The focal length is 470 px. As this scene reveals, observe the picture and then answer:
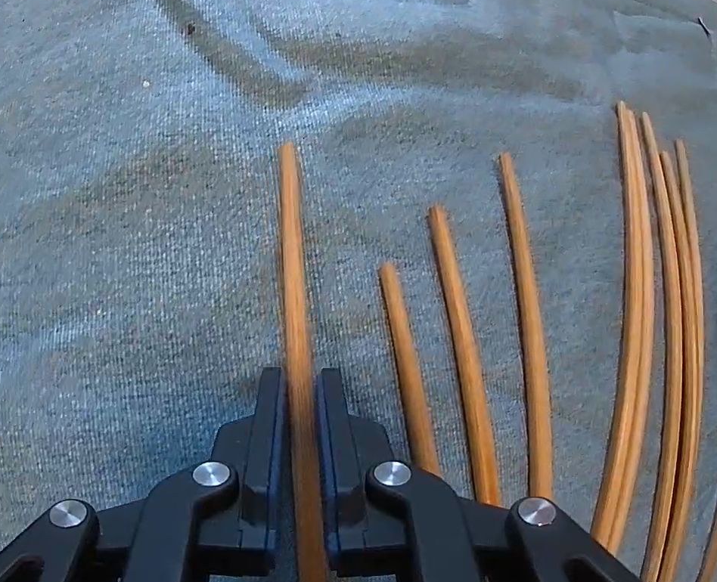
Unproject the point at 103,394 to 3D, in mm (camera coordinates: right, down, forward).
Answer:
(-70, 30, 113)

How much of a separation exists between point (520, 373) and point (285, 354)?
7.8 cm

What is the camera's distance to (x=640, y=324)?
0.160 metres

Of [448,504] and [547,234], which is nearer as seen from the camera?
[448,504]

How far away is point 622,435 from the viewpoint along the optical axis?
0.489 ft

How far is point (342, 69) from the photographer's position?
15.7cm

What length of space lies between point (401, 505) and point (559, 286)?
11.4cm

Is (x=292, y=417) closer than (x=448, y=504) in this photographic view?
No

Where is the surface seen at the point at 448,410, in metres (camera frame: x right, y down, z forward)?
(0.028, 0.037, 0.139)

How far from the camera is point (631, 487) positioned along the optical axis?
0.484ft

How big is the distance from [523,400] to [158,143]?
14.6cm

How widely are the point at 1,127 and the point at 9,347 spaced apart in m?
0.078

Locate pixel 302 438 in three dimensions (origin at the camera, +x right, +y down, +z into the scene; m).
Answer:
(-0.014, 0.041, 0.122)

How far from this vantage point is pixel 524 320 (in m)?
0.150

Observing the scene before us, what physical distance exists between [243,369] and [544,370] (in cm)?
9.6

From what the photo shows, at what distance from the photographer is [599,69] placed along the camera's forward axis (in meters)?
0.199

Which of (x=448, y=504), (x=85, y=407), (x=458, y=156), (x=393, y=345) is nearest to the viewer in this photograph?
(x=448, y=504)

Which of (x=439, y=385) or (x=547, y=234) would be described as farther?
(x=547, y=234)

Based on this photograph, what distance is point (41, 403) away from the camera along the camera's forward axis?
10.7cm

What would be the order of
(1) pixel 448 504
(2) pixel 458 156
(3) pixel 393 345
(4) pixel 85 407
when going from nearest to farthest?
(1) pixel 448 504 < (4) pixel 85 407 < (3) pixel 393 345 < (2) pixel 458 156

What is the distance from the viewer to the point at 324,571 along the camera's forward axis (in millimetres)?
117

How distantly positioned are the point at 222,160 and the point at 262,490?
101mm

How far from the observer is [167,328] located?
0.122 m
